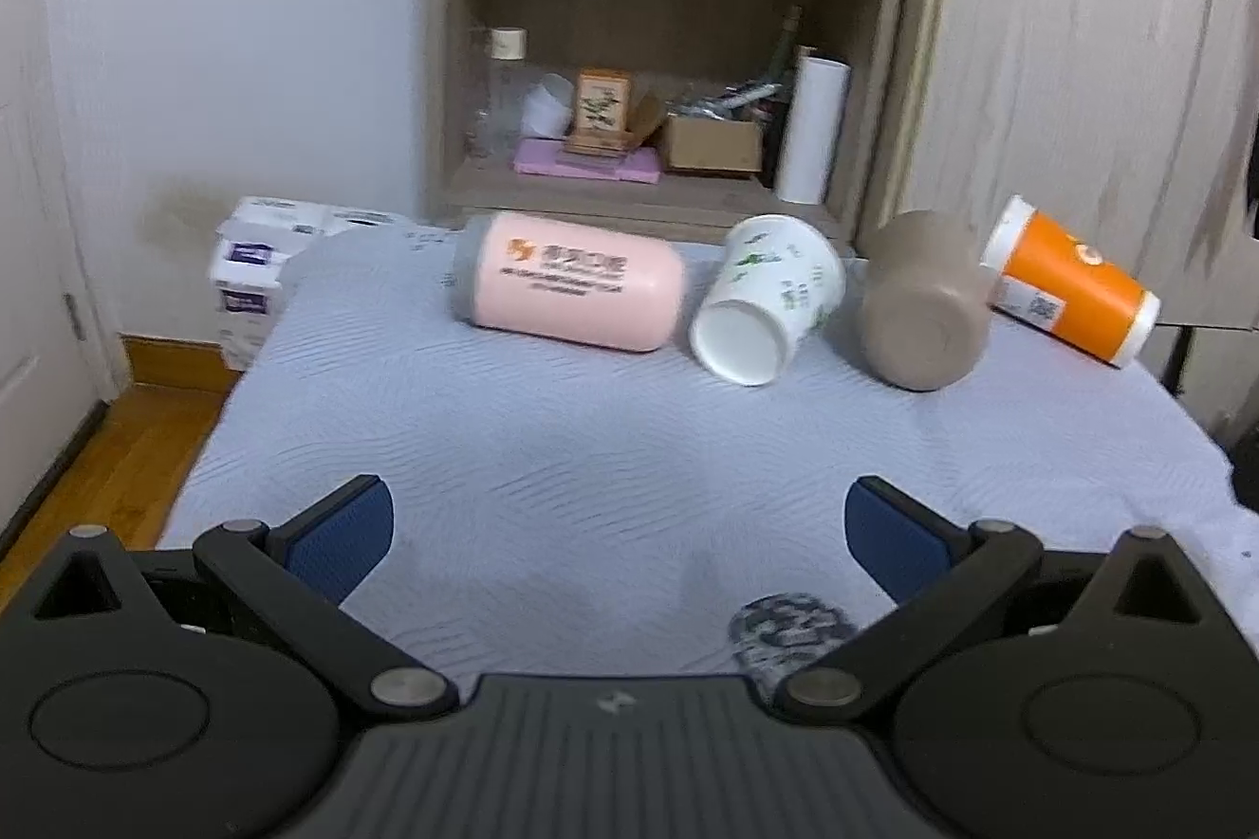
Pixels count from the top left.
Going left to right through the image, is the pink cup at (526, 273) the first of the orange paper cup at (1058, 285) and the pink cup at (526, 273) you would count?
yes
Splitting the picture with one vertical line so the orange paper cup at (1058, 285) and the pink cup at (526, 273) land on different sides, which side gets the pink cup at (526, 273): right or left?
left
